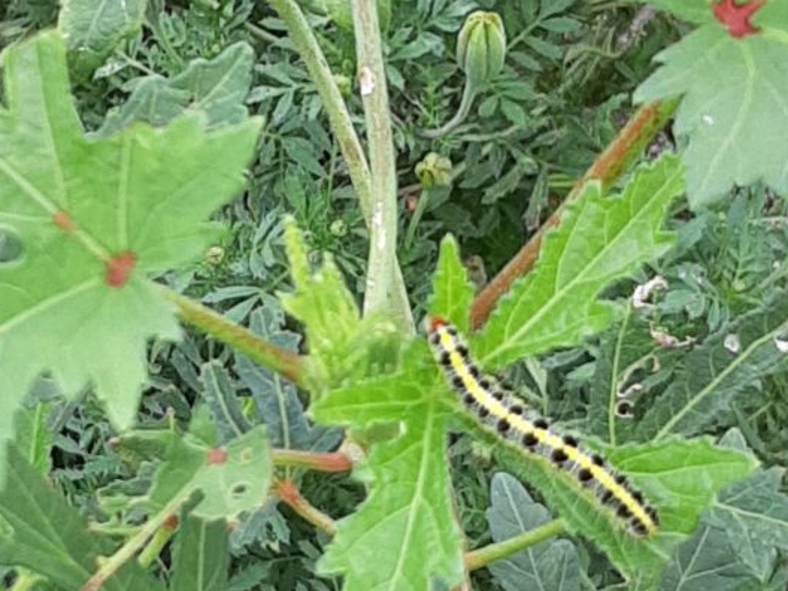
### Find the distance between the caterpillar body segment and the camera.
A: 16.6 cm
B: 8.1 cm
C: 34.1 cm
C

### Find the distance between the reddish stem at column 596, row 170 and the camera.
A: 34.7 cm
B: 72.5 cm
A

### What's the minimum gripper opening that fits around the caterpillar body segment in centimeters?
0.5 cm

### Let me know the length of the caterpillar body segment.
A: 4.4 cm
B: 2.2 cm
A

